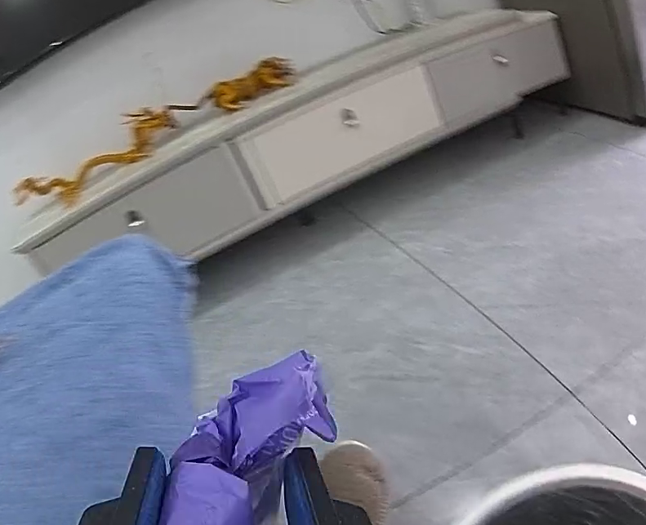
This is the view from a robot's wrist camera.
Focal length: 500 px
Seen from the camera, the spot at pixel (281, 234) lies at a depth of 1.6 metres.
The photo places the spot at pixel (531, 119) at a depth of 1.7 metres.
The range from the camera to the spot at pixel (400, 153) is 1.5 metres.
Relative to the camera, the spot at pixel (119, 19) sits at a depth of 1.3 metres.
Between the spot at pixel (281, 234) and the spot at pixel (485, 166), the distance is 0.7 metres.
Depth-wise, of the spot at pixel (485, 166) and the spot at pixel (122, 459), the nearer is the spot at pixel (122, 459).
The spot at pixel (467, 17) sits 1.6 metres from the camera.
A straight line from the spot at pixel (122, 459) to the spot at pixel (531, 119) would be 1.8 metres long.
